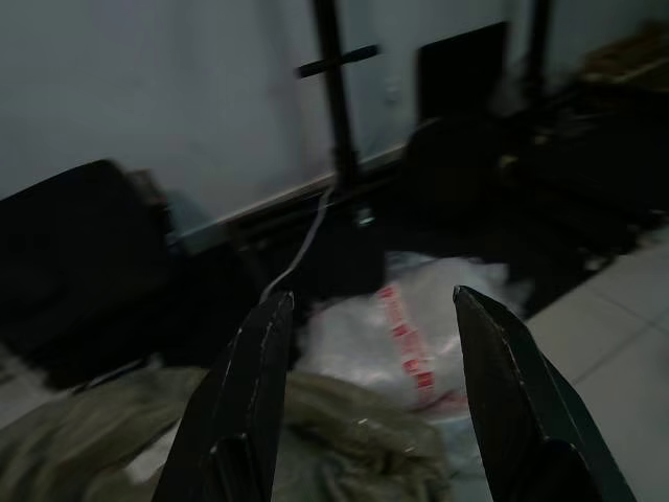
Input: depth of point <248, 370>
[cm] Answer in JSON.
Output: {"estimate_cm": 7.9}
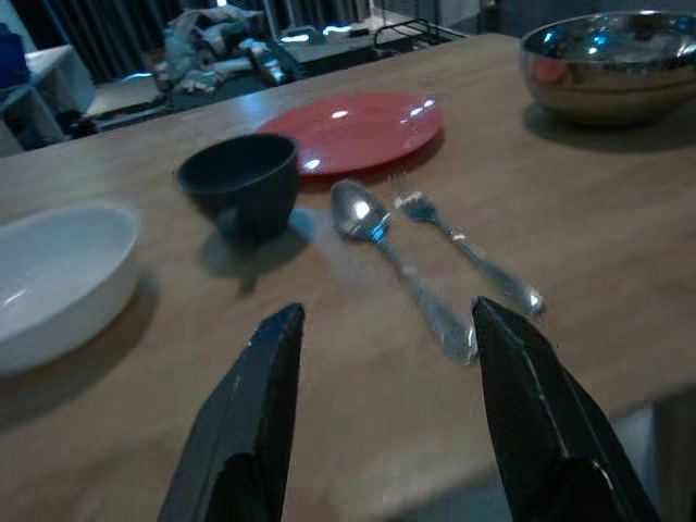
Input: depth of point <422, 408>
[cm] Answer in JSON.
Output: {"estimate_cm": 22.2}
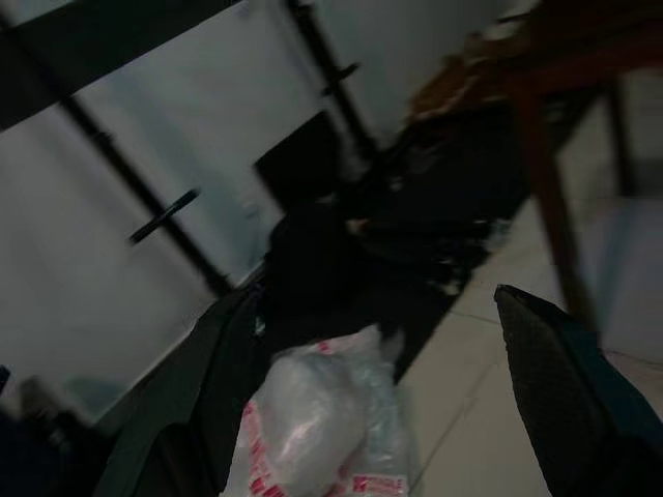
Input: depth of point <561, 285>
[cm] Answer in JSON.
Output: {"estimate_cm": 83.2}
